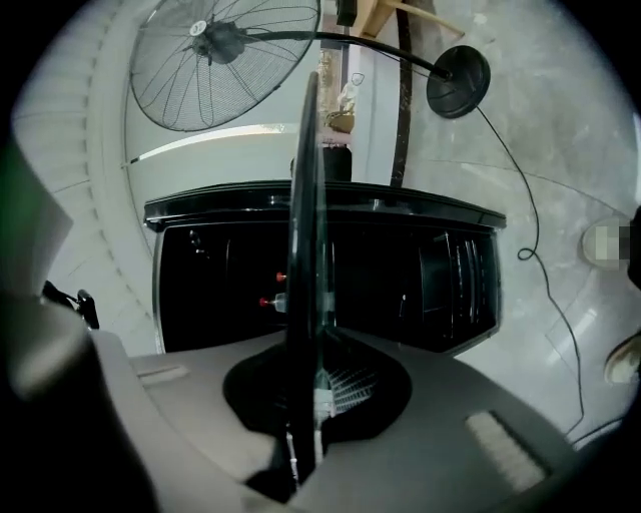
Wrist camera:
1. Give the depth of pixel (213, 164) relative to the camera.
36.6 inches
2. Which one is more distant from the lens: pixel (424, 178) or pixel (263, 188)?
pixel (424, 178)
3. Please verify whether the lens is less than 92 inches from pixel (242, 152).
yes
4. Say how far pixel (424, 178) is from pixel (242, 152).
50.7 inches
5. How far is it from pixel (263, 188) over to pixel (190, 205)?
6.7 inches
6. From where this photo was taken, how far away is pixel (374, 136)?
32.4 inches
7. Now determine: pixel (226, 164) or pixel (190, 205), which is farther from the camera?
pixel (226, 164)
8. How far do you reckon pixel (374, 136) is from pixel (213, 164)?
47.2 inches
